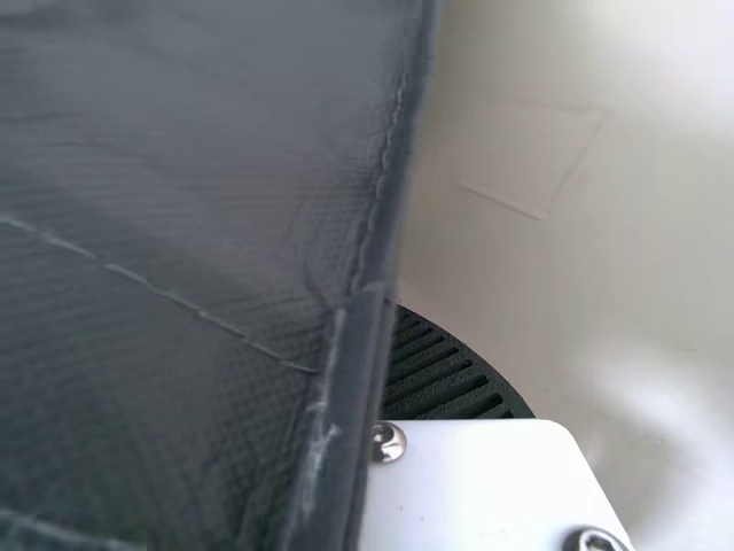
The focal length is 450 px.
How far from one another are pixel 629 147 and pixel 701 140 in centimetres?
2.4

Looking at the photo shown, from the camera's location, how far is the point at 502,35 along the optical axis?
255 mm

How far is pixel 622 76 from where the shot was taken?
0.634 feet

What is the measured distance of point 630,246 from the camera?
0.551 ft

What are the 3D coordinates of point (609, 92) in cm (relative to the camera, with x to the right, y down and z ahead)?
(10.6, -8.0, 19.5)

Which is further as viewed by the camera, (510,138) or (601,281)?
(510,138)

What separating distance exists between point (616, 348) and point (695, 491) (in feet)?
0.157

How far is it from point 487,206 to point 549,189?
0.031 metres

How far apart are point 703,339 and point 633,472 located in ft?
0.158

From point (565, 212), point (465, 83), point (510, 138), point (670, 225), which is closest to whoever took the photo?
point (670, 225)

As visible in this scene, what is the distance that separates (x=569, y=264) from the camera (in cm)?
18.3

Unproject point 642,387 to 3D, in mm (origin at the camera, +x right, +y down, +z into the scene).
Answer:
(92, 38, 150)

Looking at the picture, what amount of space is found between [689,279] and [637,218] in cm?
3.0

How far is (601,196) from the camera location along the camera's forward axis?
182 millimetres

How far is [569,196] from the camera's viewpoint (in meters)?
0.193

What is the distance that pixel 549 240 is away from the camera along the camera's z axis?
0.632ft

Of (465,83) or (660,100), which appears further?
(465,83)

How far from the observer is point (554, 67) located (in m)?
0.221

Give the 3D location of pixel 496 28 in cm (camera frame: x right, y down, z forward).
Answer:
(7.5, -14.4, 26.1)

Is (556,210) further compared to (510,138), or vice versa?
(510,138)

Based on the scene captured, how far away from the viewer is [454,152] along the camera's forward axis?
0.252 meters

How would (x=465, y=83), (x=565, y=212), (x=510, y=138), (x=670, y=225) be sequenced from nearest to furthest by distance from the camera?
(x=670, y=225) → (x=565, y=212) → (x=510, y=138) → (x=465, y=83)
